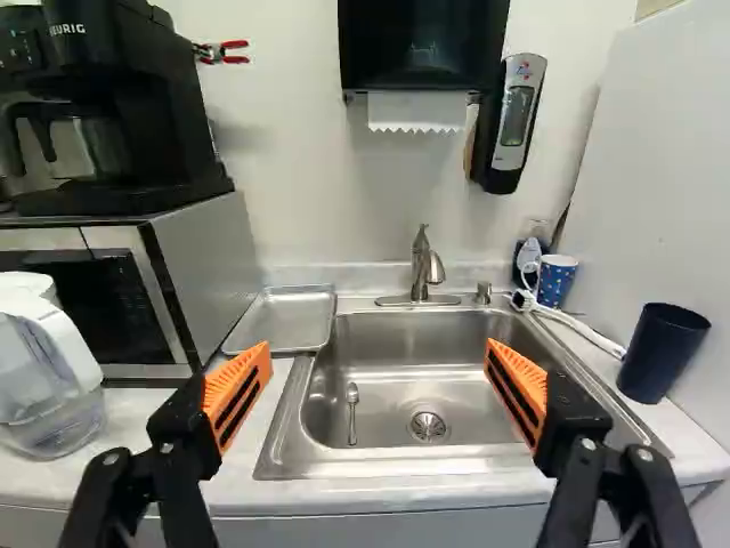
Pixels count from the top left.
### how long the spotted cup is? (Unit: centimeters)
About 14.9 cm

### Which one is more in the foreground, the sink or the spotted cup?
The sink

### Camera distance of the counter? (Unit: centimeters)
About 36.7 cm

